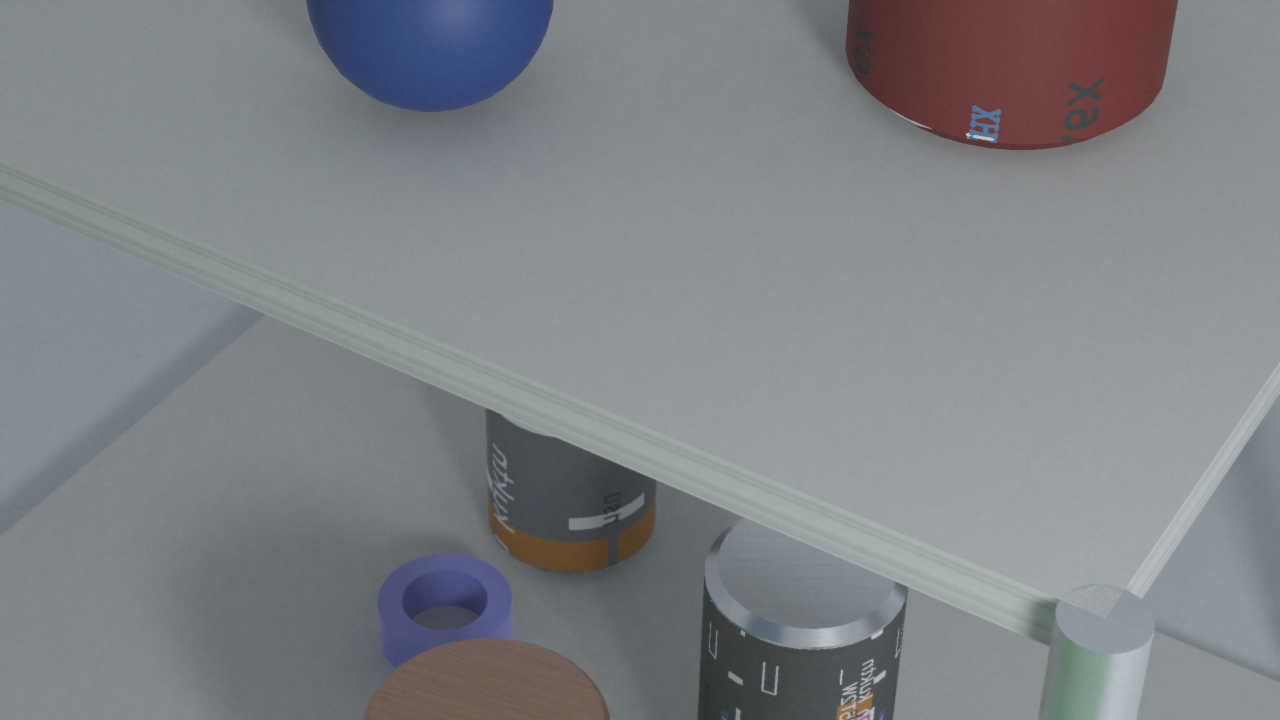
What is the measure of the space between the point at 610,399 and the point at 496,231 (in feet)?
0.239

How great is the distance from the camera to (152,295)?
3.830 ft

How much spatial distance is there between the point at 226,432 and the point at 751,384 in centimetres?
49.0

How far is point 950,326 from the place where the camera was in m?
0.644

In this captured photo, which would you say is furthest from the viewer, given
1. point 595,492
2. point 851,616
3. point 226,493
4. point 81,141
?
point 226,493

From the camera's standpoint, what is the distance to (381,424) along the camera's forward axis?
107.9 cm

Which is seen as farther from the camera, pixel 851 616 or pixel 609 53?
pixel 851 616

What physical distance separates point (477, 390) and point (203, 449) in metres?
0.449

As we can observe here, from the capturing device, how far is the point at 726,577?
837 mm

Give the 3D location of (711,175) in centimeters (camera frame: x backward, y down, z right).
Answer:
(-69.3, -4.9, 1.9)

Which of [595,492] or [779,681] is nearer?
[779,681]

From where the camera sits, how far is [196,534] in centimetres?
102.5

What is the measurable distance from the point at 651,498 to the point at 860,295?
36.7 cm

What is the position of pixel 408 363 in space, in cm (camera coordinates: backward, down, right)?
(-64.7, 0.1, -5.7)

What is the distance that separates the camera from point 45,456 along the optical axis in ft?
3.550

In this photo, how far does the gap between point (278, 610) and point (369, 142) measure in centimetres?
33.6

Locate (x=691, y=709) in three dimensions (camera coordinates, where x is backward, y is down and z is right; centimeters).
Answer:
(-95.8, 12.8, 1.9)

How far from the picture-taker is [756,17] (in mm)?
754

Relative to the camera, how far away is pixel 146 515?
103.3 cm

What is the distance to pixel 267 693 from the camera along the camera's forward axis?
96.0cm

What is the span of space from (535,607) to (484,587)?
0.092 ft

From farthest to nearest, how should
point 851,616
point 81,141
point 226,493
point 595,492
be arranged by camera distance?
point 226,493, point 595,492, point 851,616, point 81,141
